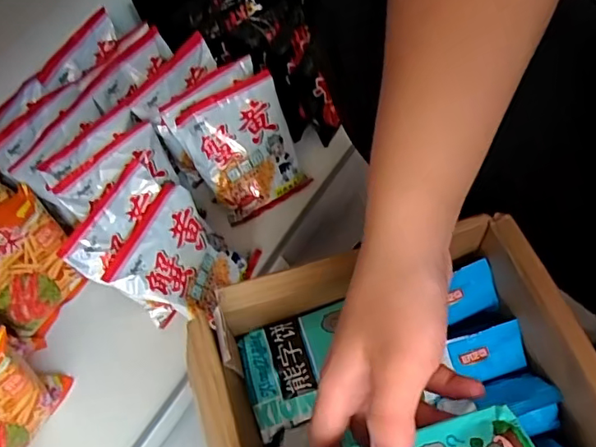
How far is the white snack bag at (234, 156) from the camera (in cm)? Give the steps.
Edge pixels: (218, 92), (274, 204)
Actual span ≈ 15.5 cm
Span in pixels = √((274 - 218)² + (204 - 92)²) = 125 px
Focal length ≈ 540 px
Depth = focal length · actual span / span in pixels = 540 · 15.5 / 125 = 67.0 cm
